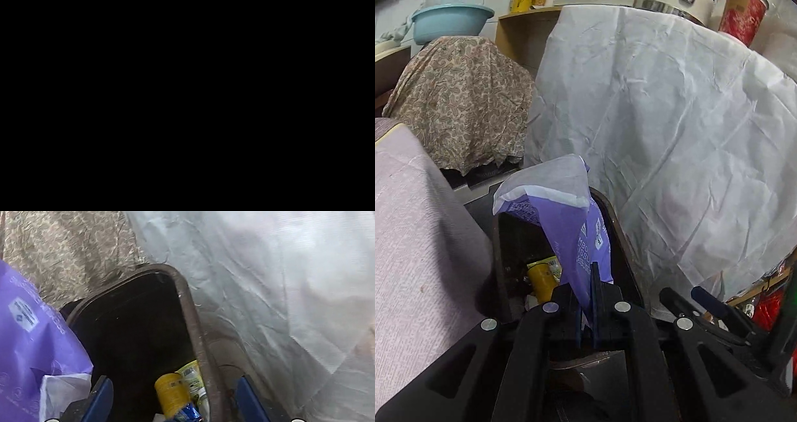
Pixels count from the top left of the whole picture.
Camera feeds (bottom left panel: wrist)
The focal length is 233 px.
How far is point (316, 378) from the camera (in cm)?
20.0
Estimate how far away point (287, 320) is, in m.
0.204
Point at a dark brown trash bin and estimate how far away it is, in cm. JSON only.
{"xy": [200, 347], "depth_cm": 23.2}
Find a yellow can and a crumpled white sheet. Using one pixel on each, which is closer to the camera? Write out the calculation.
Yellow can: pixel (170, 392), depth ≈ 48.4 cm
Crumpled white sheet: pixel (287, 226), depth ≈ 14.8 cm
Compare the depths: 14.8 < 48.4
Closer to the camera: crumpled white sheet
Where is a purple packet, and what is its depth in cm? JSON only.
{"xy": [5, 347], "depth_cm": 12.8}
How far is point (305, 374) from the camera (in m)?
0.221
